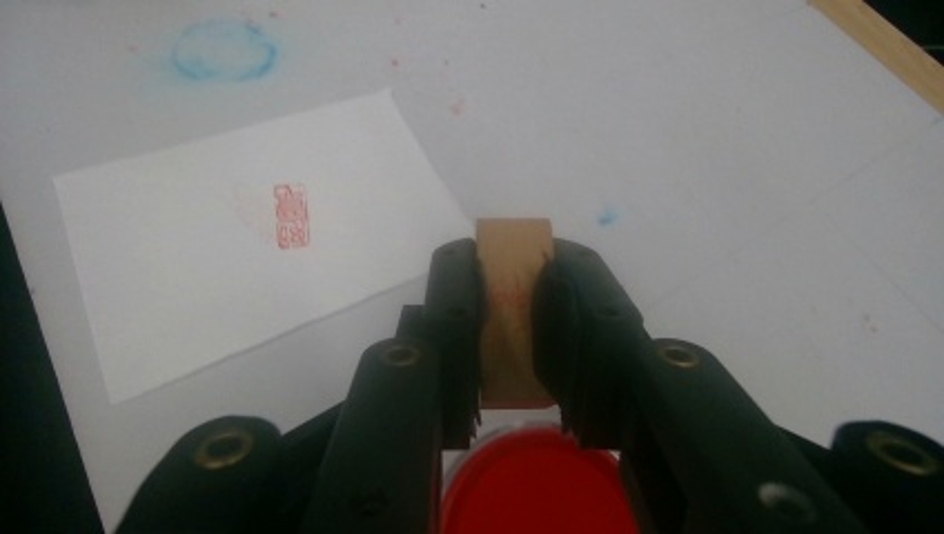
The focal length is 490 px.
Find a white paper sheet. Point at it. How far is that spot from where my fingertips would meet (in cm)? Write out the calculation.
Where the fingertips would meet: at (509, 294), depth ≈ 11.2 cm
White paper sheet: at (201, 283), depth ≈ 18.9 cm
Ahead = object depth - fingertip depth = 18.9 - 11.2 = 7.7 cm
Right of the fingertips ≈ -11.5 cm
Down from the fingertips ≈ 0.0 cm
Total distance = √(ahead² + right² + down²) = √(7.7² + (-11.5)² + 0.0²) = 13.8 cm
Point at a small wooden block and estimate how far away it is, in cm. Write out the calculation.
Pixel: (513, 379)
Edges: (515, 221), (515, 406)
Apparent span = 406 - 221 = 185 px
Physical span ≈ 3.8 cm
Distance from the camera = focal length × physical span / apparent span = 490 × 3.8 / 185 = 10.1 cm
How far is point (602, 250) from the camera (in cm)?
22.8
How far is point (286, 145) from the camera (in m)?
0.225
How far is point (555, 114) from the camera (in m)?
0.262
